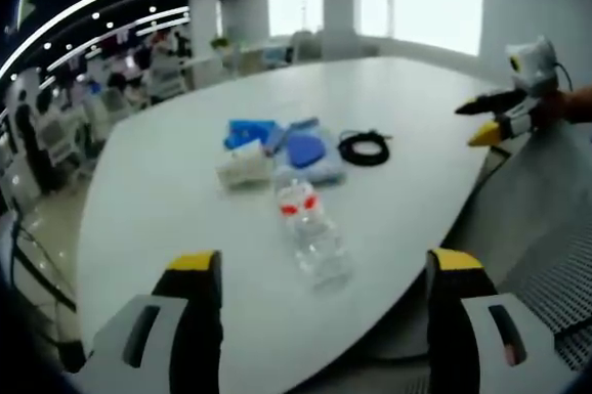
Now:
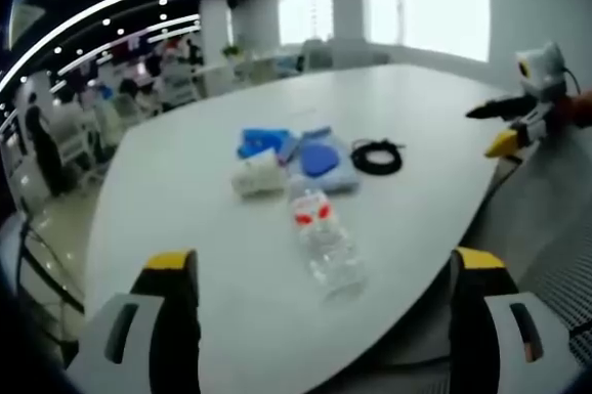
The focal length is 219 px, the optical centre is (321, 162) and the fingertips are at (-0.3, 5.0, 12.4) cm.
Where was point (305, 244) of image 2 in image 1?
[291, 235]
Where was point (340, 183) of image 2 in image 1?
[327, 174]
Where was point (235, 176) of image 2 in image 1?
[221, 167]
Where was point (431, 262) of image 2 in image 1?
[418, 255]
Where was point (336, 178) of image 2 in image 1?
[323, 169]
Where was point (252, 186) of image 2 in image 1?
[238, 177]
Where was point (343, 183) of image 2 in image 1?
[330, 174]
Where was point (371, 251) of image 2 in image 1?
[357, 242]
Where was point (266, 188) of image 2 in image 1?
[253, 179]
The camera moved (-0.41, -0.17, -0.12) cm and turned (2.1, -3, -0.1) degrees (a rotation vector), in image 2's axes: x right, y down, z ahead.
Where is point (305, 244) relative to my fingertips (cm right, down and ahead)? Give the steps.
Same point in image 1: (291, 235)
Lens distortion: small
Without the rotation = (291, 235) rotated by (-2.1, 3, 0.1) degrees = (302, 244)
Shift in x = 302 − 305 = -3 px, too small to triangulate
Estimated depth ≈ 25.4 cm
Right of the camera ≈ -1.9 cm
Down from the camera ≈ 10.1 cm
Offset = (right, down, depth) − fingertips = (-1.9, 10.1, 25.4) − (-0.3, 5.0, 12.4) = (-1.6, 5.1, 13.0) cm
Between the fingers? no
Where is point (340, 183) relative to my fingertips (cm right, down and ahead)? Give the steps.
Same point in image 1: (327, 174)
Lens distortion: small
Without the rotation = (327, 174) rotated by (-2.1, 3, 0.1) degrees = (339, 182)
Shift in x = 339 − 340 = -1 px, too small to triangulate
Estimated depth ≈ 35.4 cm
Right of the camera = (x − centre x) × depth / focal length = (340 − 321) × 35.4 / 219 = 3.1 cm
Down from the camera = (y − centre y) × depth / focal length = (183 − 162) × 35.4 / 219 = 3.4 cm
Offset = (right, down, depth) − fingertips = (3.1, 3.4, 35.4) − (-0.3, 5.0, 12.4) = (3.4, -1.6, 23.0) cm
Between the fingers? no
